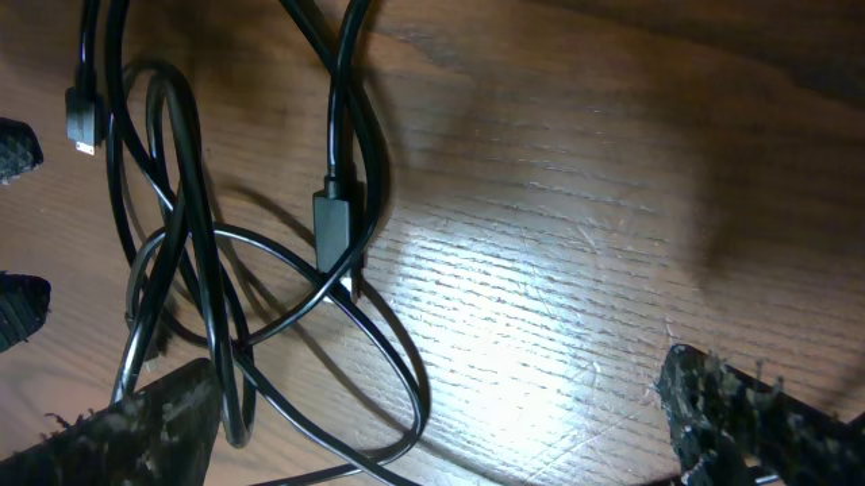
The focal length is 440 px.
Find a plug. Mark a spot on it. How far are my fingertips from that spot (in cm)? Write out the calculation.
Where the fingertips would meet: pixel (427, 402), depth ≈ 9.5 cm
Plug: pixel (85, 107), depth ≈ 16.0 cm
Ahead = object depth - fingertip depth = 16.0 - 9.5 = 6.5 cm
Right of the fingertips ≈ -12.6 cm
Down from the fingertips ≈ -8.4 cm
Straight-line distance = √(ahead² + right² + down²) = √(6.5² + (-12.6)² + (-8.4)²) = 16.5 cm
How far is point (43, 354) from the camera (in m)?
0.25
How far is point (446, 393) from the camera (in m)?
0.15
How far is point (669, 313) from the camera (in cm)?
11.5
